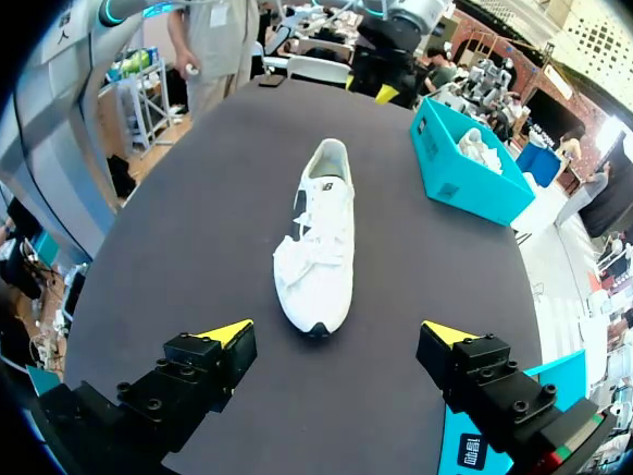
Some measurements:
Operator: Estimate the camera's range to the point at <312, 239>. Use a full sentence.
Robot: Looking through the camera, the point at <312, 239> is about 28.7 cm away.
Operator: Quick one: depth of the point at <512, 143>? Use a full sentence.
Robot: The z-distance from the camera to the point at <512, 143> is 359.4 cm.
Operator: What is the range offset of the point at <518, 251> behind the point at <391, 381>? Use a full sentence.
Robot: The depth of the point at <518, 251> exceeds that of the point at <391, 381> by 19.4 cm.
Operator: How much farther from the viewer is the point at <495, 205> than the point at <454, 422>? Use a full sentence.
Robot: Compared with the point at <454, 422>, the point at <495, 205> is farther from the lens by 24.7 cm.
